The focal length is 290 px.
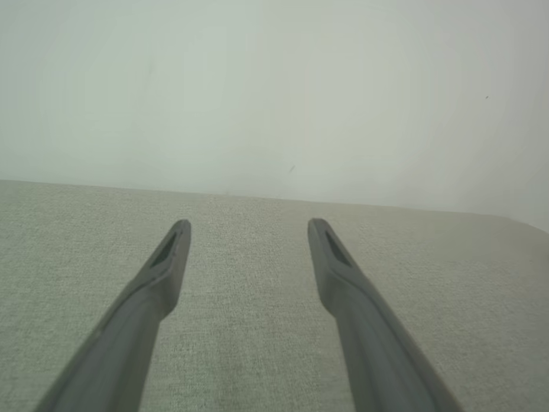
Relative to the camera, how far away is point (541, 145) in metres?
0.73

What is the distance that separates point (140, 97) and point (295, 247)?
0.34m

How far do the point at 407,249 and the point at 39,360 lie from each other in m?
0.35

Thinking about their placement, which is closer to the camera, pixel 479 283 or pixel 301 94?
pixel 479 283

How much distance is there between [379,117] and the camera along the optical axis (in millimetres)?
569

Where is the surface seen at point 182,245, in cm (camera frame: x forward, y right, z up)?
(9.3, -3.1, -1.3)

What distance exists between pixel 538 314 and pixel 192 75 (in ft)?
1.70

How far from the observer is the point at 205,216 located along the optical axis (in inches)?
11.84

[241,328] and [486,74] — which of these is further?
[486,74]

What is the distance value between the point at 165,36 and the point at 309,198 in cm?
38.6

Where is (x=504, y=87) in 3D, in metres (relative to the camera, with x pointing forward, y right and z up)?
(0.621, 0.472, 0.244)

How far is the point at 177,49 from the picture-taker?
417 millimetres

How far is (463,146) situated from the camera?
66.4cm

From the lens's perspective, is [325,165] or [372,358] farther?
[325,165]

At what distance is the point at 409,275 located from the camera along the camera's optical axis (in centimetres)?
29.0

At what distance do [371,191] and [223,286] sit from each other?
0.51m

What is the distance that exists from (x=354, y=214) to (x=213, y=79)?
29.9 cm

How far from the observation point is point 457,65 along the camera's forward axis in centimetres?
56.5

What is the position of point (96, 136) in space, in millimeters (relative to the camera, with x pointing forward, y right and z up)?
(430, -283, 112)

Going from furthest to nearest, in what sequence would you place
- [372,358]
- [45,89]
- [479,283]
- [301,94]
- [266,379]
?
[301,94] → [45,89] → [479,283] → [266,379] → [372,358]

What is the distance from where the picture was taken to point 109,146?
0.44 meters

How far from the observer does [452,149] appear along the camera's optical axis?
0.66m

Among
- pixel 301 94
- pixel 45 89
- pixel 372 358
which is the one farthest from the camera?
pixel 301 94
